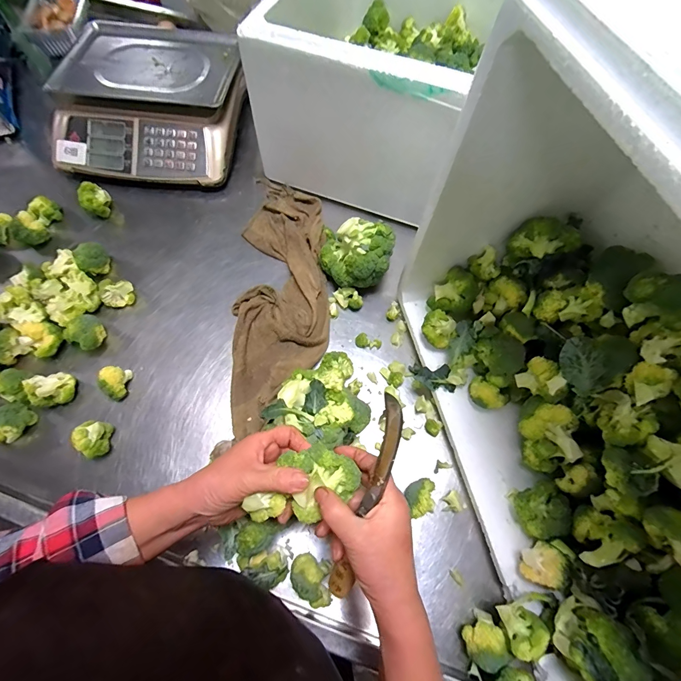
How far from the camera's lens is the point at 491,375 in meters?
0.47

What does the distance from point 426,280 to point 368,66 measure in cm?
30.2

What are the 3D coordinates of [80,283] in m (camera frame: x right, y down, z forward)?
(-0.424, -0.094, 0.570)

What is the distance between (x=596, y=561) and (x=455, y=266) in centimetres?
39.1

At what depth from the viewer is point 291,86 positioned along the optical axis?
1.871 feet

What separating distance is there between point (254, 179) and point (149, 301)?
33.5 cm

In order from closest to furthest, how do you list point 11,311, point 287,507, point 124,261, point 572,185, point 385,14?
point 287,507 → point 572,185 → point 11,311 → point 124,261 → point 385,14

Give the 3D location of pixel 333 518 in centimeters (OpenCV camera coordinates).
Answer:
(-0.5, 14.5, 28.4)

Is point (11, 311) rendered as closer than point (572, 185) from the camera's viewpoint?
No

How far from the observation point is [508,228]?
0.48 m

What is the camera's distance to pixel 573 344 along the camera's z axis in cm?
39.3

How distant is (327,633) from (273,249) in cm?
57.1

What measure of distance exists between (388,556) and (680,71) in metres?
0.35

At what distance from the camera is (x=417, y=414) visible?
1.751ft

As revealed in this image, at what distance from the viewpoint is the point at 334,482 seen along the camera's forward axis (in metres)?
0.31

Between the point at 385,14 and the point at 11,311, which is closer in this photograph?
the point at 11,311

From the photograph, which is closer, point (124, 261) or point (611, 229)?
point (611, 229)

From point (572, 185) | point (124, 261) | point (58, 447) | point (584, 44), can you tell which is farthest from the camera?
point (124, 261)

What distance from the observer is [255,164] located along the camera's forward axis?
0.75 meters

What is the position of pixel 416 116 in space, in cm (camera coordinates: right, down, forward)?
(10.9, -32.2, 50.2)

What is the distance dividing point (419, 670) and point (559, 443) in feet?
0.93

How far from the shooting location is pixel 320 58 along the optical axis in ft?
1.62

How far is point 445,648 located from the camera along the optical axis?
419mm
